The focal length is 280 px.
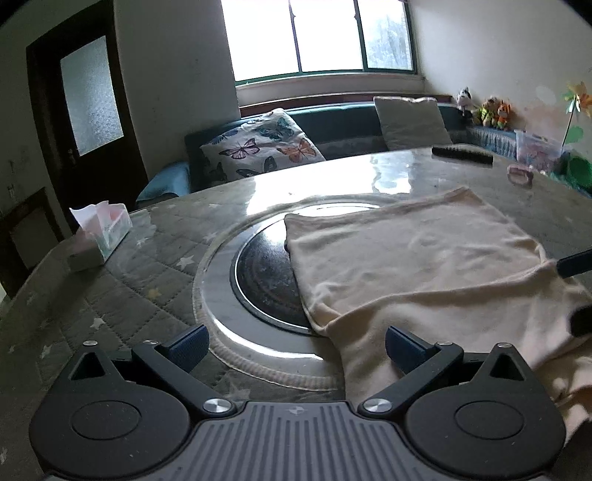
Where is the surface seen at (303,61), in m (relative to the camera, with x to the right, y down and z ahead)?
(0.063, -1.898, 2.109)

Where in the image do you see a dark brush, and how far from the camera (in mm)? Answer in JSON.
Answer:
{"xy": [463, 155], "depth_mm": 543}

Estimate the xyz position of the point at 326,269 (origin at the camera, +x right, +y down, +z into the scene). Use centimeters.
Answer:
(2.9, 0.8, 27.0)

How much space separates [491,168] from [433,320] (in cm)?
52.1

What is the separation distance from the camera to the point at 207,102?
1.558 m

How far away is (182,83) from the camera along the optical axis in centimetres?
143.2

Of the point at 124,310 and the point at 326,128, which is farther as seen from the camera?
the point at 326,128

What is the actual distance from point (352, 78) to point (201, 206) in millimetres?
2452

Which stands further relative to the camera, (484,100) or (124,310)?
(484,100)

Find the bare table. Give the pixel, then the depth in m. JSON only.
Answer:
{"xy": [122, 281], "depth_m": 0.296}

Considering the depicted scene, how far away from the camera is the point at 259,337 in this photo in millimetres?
212

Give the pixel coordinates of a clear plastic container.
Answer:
(537, 148)

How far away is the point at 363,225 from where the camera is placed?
33.3 cm

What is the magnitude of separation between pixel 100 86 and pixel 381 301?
2501mm

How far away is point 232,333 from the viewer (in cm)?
21.7

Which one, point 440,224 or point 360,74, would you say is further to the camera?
point 360,74

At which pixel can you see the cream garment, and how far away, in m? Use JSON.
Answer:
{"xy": [418, 259], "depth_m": 0.260}

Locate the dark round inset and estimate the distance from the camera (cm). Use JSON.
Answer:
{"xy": [265, 276], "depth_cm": 27.7}

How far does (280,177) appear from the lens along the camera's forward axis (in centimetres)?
53.2

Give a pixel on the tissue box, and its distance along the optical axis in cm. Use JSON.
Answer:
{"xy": [100, 237], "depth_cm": 32.8}

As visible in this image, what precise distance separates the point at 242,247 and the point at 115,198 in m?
2.044

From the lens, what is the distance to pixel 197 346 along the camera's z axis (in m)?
0.122

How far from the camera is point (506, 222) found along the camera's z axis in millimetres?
288
